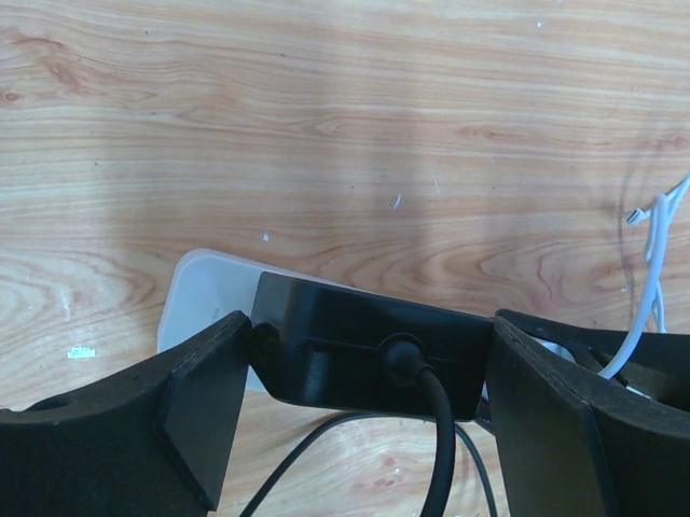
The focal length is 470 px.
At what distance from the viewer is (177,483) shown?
9.2 cm

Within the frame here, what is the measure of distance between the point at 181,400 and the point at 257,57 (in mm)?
150

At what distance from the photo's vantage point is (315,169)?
206 millimetres

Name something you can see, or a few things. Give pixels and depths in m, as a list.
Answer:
- black block [336, 349]: 0.120 m

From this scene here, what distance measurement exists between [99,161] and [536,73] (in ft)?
0.694

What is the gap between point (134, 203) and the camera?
7.23 inches

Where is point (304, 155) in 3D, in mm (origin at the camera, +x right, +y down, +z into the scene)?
(-17, -45, 204)

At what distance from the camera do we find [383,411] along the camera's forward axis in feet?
0.409

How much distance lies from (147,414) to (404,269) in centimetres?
15.9

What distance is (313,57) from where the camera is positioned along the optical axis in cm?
20.1

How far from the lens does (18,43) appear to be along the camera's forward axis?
16.7 centimetres

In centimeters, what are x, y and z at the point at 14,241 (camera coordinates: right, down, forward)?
(-11.8, -0.6, 17.2)

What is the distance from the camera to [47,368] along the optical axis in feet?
0.586

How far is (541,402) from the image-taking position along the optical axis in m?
0.094

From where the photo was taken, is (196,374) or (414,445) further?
(414,445)

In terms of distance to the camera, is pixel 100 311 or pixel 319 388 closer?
pixel 319 388

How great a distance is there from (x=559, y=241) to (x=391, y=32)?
143mm

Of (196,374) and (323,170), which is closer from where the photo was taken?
(196,374)
